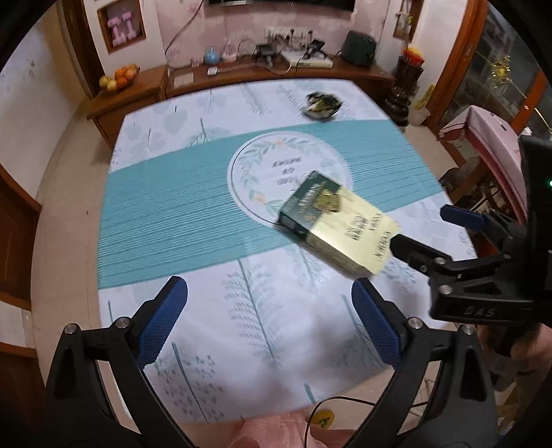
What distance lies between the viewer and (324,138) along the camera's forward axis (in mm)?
396

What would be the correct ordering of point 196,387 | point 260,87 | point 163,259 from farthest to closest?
point 260,87
point 163,259
point 196,387

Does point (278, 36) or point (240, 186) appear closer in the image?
point (240, 186)

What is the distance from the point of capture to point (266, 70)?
1249mm

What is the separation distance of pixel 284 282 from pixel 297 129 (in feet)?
0.975

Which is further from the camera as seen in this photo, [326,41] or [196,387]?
[326,41]

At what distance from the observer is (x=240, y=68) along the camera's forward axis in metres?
1.263

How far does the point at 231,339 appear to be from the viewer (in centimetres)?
22.4

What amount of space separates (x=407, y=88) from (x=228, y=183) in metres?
2.234

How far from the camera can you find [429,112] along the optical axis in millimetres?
1606

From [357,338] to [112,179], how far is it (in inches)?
19.52

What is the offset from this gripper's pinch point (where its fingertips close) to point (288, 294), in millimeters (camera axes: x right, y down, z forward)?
(22, 64, 126)

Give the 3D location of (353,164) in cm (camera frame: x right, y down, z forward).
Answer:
(15.4, -9.8, 37.0)

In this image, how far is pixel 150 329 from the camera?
71 millimetres

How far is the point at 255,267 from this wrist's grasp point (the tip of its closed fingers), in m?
0.145

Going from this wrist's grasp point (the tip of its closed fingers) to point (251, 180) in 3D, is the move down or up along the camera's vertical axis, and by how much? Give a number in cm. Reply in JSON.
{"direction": "up", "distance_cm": 9.3}

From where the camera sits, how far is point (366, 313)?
0.094 meters

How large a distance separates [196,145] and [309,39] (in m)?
1.803

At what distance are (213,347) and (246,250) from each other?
5.33 inches

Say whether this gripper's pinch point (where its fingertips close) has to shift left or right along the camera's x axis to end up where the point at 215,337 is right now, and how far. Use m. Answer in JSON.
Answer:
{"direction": "left", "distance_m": 0.068}

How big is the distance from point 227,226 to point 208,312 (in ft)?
0.398

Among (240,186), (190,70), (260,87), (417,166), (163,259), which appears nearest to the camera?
(163,259)

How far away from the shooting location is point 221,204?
0.313m

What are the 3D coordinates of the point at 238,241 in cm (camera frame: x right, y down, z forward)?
(-4.4, 3.4, 28.7)

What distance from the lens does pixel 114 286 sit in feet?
0.781

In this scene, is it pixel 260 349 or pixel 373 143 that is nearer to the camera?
pixel 260 349

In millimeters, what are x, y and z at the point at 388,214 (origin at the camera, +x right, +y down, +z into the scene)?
(200, -4, 326)
